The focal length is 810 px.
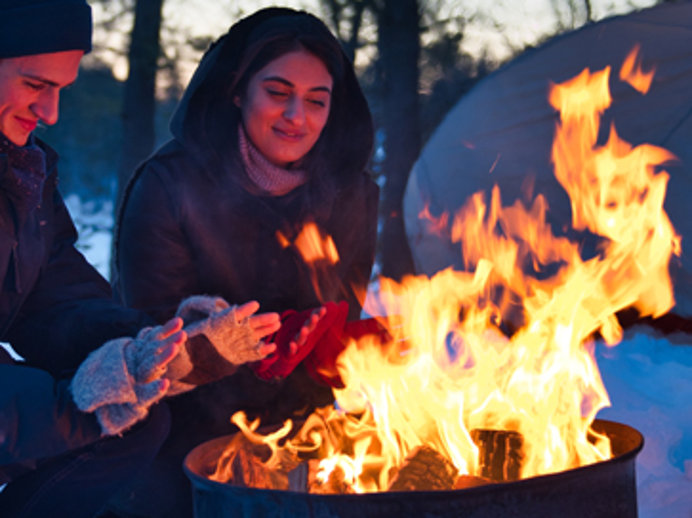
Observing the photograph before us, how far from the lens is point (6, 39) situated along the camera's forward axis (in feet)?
6.49

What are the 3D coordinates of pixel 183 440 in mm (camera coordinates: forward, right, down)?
(2815, -574, 645)

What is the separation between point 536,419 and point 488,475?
327 mm

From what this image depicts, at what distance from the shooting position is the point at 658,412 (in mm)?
3769

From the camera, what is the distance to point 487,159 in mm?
5769

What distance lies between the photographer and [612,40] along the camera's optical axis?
5508 mm

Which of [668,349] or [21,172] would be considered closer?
[21,172]

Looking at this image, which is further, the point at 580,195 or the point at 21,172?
the point at 580,195

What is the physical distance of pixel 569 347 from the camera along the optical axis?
2502 mm

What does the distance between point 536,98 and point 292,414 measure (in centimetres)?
344

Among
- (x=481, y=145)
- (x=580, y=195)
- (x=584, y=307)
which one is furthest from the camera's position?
(x=481, y=145)

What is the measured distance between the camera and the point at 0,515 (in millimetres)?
2233

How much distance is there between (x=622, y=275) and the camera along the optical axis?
9.81 feet

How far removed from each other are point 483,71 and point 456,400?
12014 millimetres

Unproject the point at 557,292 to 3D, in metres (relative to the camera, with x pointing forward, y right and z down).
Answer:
(2.66, 0.68, 0.11)

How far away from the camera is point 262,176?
3.06m

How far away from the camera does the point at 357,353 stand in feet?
8.26

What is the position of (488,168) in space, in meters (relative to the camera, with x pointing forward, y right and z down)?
(5.74, 0.98, -0.63)

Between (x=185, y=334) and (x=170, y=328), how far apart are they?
38 millimetres

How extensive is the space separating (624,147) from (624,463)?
315cm

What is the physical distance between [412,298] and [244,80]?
1031 millimetres

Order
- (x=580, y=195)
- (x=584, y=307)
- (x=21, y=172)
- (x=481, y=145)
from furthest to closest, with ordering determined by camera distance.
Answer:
(x=481, y=145) → (x=580, y=195) → (x=584, y=307) → (x=21, y=172)

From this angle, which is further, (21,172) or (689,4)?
(689,4)
